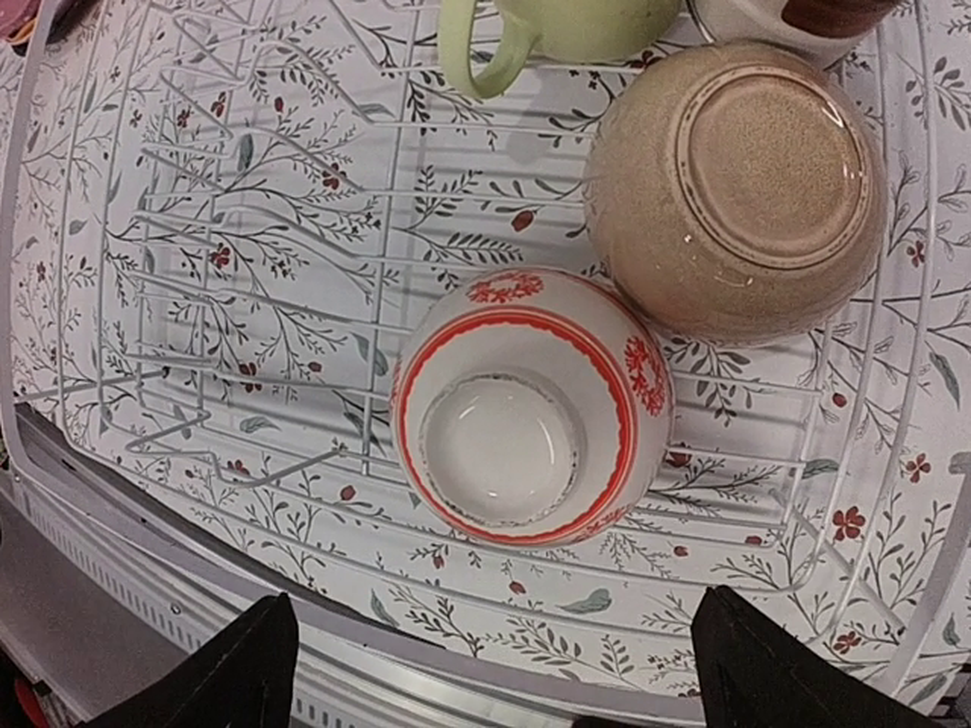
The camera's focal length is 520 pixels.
### To reach the white dish rack at (x=750, y=492), does the white-and-red patterned bowl at (x=534, y=408) need to go left or right, judging by the image?
Right.

### Against the white-and-red patterned bowl at (x=534, y=408) as a reference, what is the depth of the white dish rack at (x=750, y=492) relative to the camera? Answer farther or closer.
Farther.

### Is the white-and-red patterned bowl at (x=534, y=408) too wide relative to a 17 cm gripper opening? Reply YES or NO.
NO.

### Direction check: does moving the pale green cup to the white dish rack at (x=750, y=492) mean going left or right in the image?
Right.

